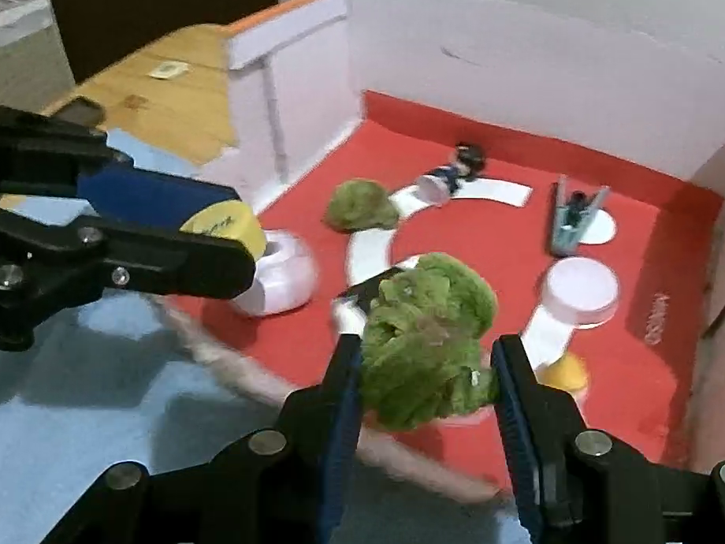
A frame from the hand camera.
- Pulled directly away from the camera, would the green fuzzy ball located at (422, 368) lead the way ahead of the dark phone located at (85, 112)?
- no
- Would nudging the camera leftward bring the yellow lid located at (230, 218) closer to the middle of the view?
- yes
- After rotating the image 180 degrees, does the yellow lid appear to the left of the dark phone?
- yes
- Suppose the dark phone is dragged straight away from the green fuzzy ball. Which way does it move in the camera's view, right or left?
- left
- Using a depth slice that isolates whichever of the green fuzzy ball and the dark phone is nearer, would the slice exclude the dark phone?
- yes
- Working up from the photo's lower edge, would the green fuzzy ball be met sooner than the dark phone?
- yes
